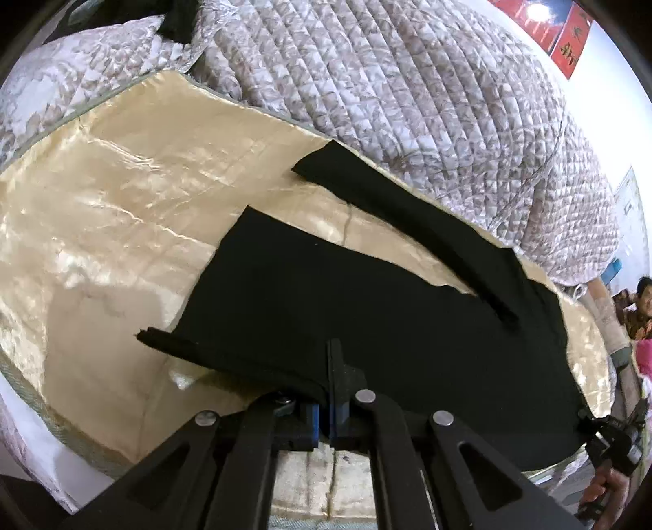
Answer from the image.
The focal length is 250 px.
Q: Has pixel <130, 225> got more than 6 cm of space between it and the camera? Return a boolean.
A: True
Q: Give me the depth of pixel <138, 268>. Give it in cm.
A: 12.9 cm.
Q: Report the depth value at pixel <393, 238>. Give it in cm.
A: 26.9 cm.
